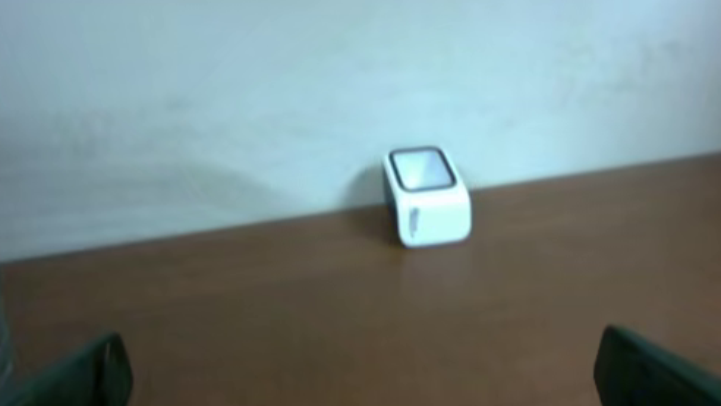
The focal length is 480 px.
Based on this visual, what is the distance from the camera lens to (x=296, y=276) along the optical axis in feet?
1.76

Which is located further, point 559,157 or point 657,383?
point 559,157

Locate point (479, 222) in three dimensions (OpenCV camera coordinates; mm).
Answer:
(160, 25, 636)

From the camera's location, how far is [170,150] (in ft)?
1.99

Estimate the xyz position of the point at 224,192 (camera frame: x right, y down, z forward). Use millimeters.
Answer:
(-183, -14, 645)

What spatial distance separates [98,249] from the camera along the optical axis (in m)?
0.61

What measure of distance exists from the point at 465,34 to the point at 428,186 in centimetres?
22.2

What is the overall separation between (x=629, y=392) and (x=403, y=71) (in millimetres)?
590

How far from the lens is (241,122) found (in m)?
0.61

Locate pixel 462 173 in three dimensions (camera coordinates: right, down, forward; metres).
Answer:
(0.155, -0.045, 0.722)

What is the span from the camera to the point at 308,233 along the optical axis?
63.0 cm

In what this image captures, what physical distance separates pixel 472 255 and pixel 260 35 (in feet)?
1.21

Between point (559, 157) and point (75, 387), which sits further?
point (559, 157)

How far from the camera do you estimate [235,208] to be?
2.161 ft

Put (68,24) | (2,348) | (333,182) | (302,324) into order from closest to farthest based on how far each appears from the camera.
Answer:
(2,348)
(302,324)
(68,24)
(333,182)

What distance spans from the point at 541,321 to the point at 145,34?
20.77 inches

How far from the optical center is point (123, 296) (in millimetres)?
518

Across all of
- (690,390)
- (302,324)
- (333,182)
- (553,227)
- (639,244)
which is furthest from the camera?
(333,182)

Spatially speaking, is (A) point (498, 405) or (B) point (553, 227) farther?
(B) point (553, 227)

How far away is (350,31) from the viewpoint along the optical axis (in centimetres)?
59.6

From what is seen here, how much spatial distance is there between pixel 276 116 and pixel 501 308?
36.3cm

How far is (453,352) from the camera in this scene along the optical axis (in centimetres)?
42.1

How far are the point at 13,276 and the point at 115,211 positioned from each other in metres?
0.13
